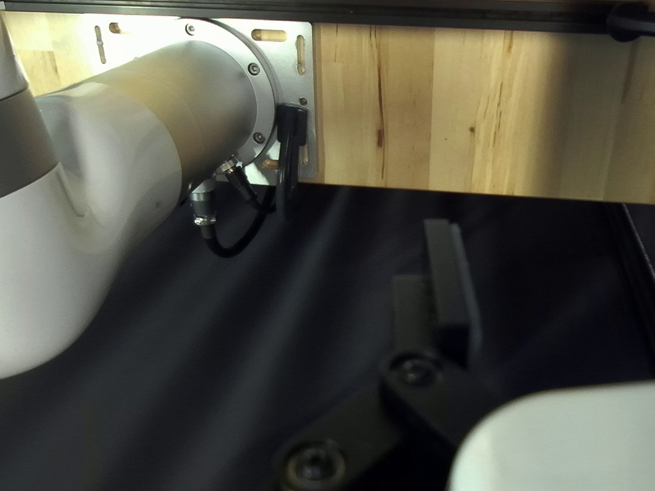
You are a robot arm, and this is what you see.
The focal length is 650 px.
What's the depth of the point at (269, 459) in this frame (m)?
Roughly 0.573 m
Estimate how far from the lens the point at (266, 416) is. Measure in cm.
Roughly 61.9 cm
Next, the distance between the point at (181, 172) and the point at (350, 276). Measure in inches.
Roughly 18.2 in
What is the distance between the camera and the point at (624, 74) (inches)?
Roughly 18.1 in
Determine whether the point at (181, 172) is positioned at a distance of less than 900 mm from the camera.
Yes
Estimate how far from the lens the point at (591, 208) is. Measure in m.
Roughly 0.946 m
